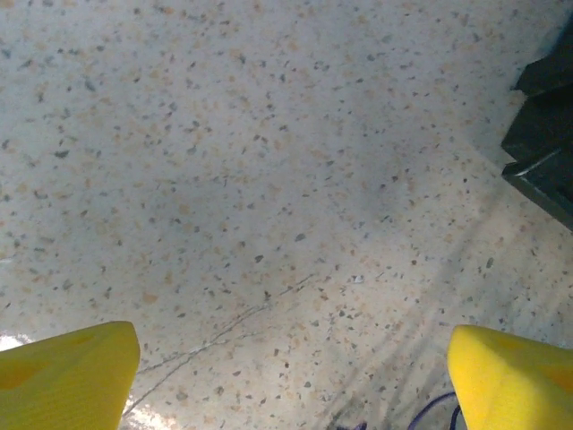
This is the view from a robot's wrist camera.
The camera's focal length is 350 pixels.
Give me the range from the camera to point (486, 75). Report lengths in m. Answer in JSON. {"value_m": 0.162}
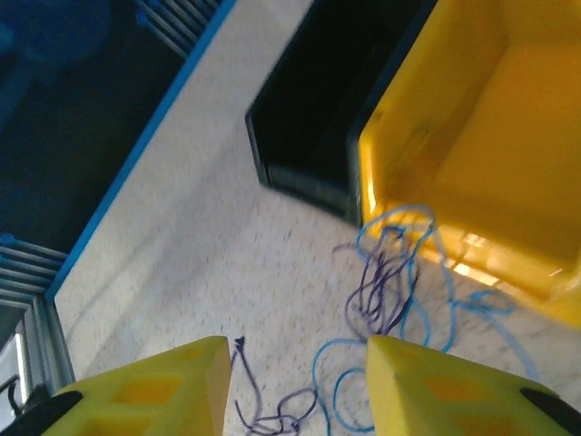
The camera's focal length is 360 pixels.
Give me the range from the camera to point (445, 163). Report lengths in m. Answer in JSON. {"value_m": 0.243}
